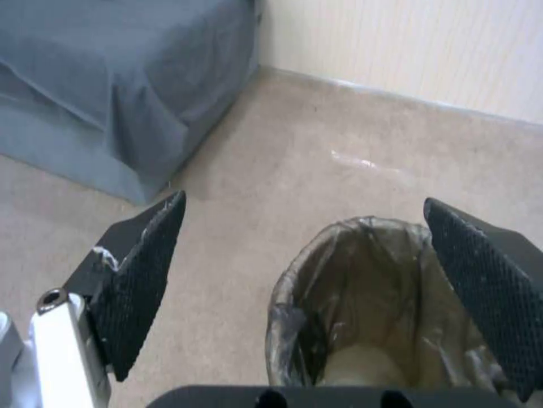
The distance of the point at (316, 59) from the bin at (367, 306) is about thirty-seven inches.
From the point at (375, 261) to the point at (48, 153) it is thirty-two inches.
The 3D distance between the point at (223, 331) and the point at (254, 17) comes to thirty-two inches.
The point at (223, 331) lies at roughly twenty inches from the camera.
